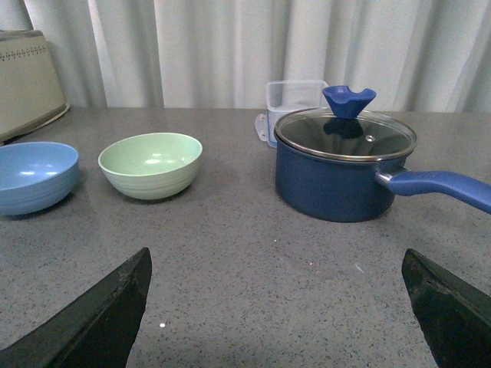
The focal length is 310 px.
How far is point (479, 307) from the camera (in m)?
0.071
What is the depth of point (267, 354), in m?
0.226
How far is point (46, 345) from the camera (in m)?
0.060
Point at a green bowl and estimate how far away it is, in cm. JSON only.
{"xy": [151, 164], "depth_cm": 46.7}
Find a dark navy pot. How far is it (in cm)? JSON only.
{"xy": [345, 164], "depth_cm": 31.6}
